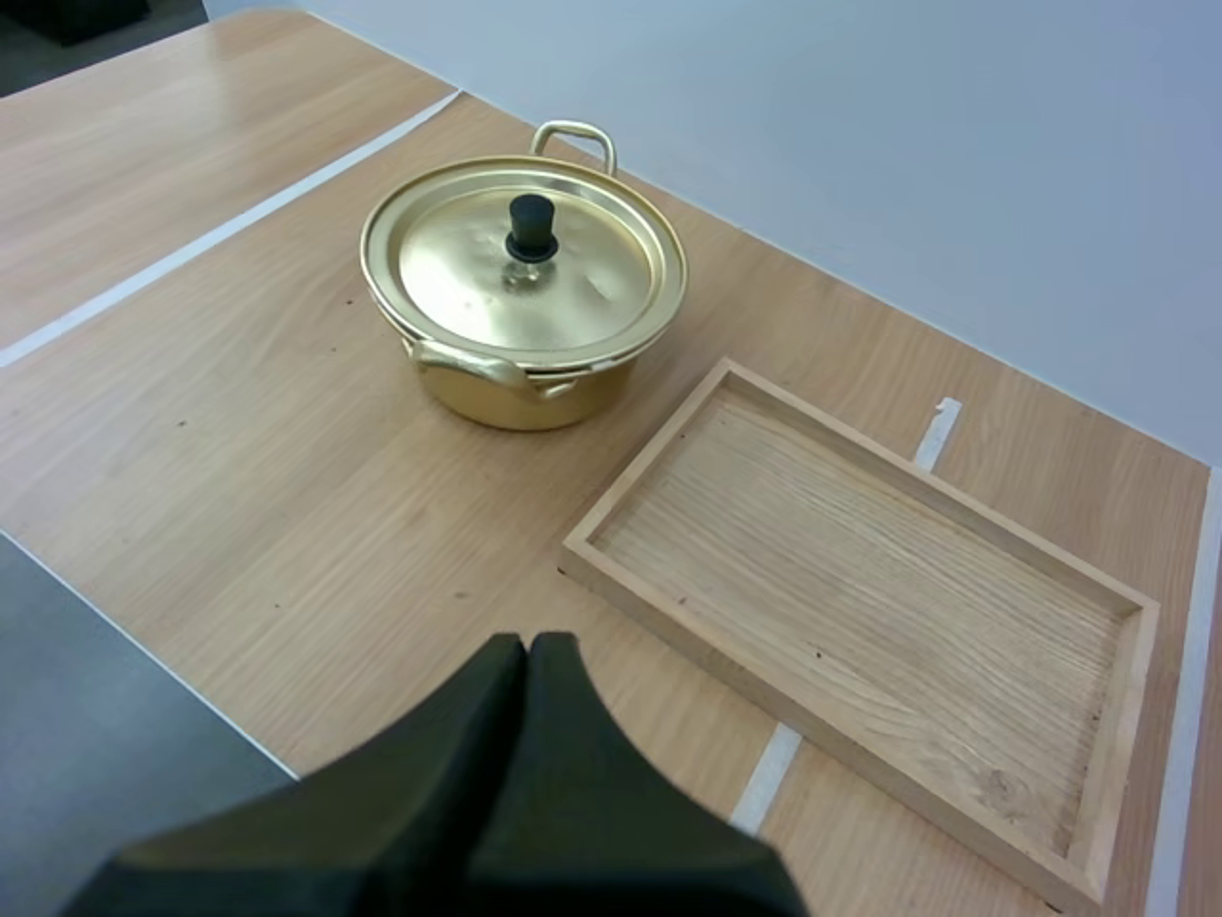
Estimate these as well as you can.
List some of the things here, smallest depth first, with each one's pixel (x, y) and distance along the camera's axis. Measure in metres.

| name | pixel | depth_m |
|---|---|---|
| wooden tray | [990, 679] | 0.351 |
| gold metal pot | [522, 293] | 0.368 |

